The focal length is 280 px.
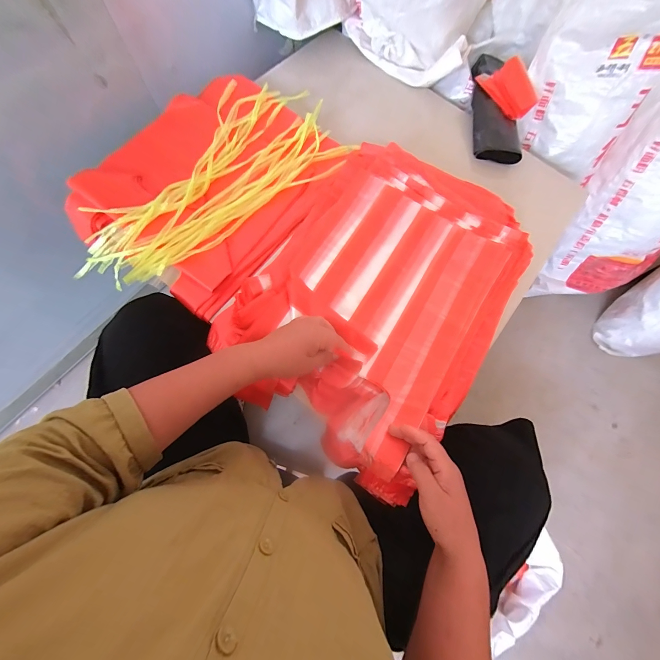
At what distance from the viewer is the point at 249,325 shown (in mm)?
458

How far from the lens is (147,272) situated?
487 mm

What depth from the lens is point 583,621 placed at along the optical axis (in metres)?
0.778

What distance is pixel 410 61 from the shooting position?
72.7cm

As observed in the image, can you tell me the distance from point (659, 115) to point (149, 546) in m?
1.202

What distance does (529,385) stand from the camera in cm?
101.5

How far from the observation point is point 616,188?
0.755 meters

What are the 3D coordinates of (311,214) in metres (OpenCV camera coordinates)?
(-0.037, -0.226, 0.558)

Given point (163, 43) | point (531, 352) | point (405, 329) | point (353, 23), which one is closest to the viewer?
point (405, 329)

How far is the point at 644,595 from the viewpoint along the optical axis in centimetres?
79.6

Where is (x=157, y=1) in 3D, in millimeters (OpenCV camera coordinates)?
(-312, -595, 514)

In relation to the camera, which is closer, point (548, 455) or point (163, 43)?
point (163, 43)

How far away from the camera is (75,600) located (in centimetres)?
17.4

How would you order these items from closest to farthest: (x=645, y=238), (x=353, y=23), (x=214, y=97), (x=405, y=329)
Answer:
1. (x=405, y=329)
2. (x=214, y=97)
3. (x=353, y=23)
4. (x=645, y=238)

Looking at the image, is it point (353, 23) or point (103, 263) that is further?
point (353, 23)

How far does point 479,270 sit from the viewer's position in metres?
0.493

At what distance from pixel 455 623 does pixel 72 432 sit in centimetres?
43.3

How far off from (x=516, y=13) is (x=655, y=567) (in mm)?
1566

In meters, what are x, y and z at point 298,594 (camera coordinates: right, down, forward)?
(-0.027, 0.225, 0.241)

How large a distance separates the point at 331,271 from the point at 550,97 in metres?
0.690

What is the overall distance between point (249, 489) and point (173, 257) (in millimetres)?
396

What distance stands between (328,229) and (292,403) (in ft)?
1.837

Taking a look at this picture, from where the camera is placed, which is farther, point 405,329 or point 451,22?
point 451,22
